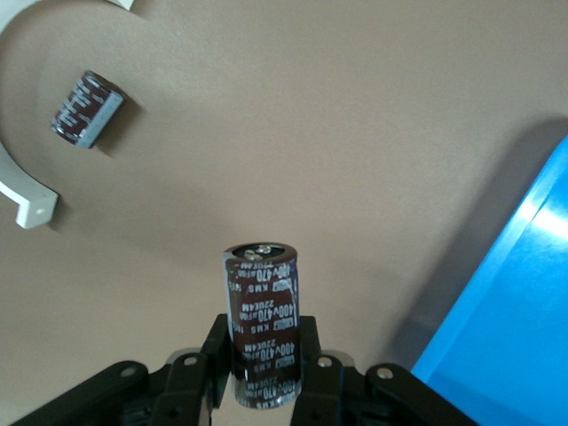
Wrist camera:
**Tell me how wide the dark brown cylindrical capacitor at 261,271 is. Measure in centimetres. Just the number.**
2.7

